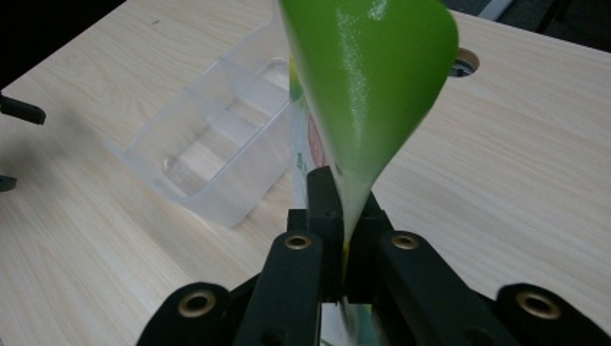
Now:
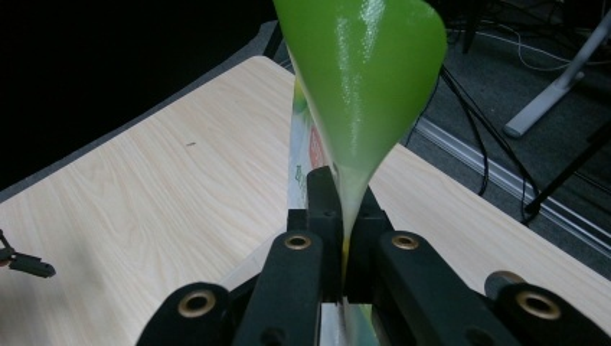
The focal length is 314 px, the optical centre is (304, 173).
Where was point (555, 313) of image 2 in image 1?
on the gripper
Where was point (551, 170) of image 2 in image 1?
hidden
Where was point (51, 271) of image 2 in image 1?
[41, 113]
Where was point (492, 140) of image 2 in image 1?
hidden
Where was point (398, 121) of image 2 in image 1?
moved
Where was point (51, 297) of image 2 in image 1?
[49, 152]
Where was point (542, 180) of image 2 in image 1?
hidden
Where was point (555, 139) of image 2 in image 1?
[523, 25]
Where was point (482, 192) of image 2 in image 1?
hidden
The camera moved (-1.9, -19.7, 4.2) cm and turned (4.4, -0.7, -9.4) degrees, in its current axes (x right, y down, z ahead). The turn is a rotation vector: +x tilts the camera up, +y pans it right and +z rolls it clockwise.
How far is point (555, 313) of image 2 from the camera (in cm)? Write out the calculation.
Match in image 1: it moves with the camera, so can't triangulate
Estimated depth: about 5.5 cm
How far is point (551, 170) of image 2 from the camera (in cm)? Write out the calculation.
Match in image 1: hidden, so can't triangulate
Estimated depth: about 108.3 cm
